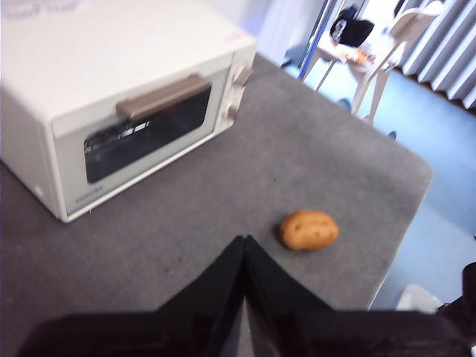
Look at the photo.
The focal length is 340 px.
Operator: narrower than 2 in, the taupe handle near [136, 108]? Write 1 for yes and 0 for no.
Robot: 1
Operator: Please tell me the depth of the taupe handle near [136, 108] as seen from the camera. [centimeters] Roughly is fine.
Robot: about 39 cm
